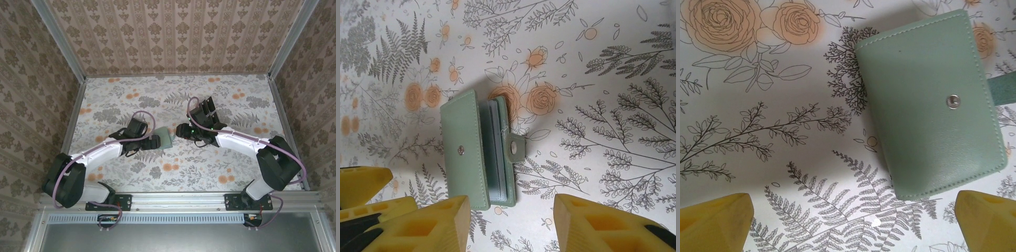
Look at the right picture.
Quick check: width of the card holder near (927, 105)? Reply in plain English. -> The card holder near (927, 105) measures 7 cm across.
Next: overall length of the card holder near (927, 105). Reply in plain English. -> End to end, the card holder near (927, 105) spans about 10 cm.
